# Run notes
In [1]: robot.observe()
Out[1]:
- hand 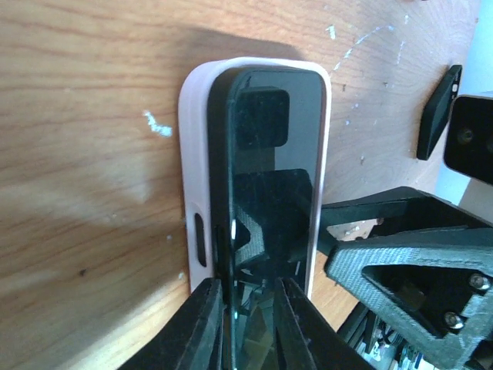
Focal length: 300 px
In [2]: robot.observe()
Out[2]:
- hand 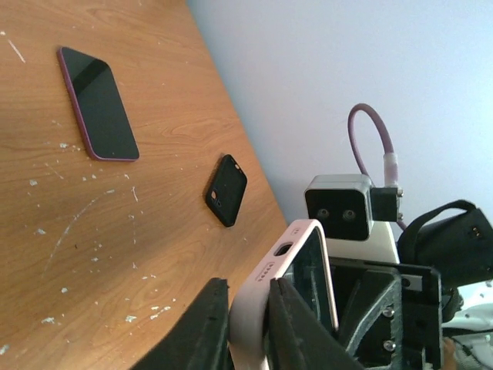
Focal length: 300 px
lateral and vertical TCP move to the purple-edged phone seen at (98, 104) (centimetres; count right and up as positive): (-18.2, +0.9)
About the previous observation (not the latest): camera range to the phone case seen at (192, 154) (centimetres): 8.5
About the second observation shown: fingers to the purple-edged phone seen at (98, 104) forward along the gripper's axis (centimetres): 30.0
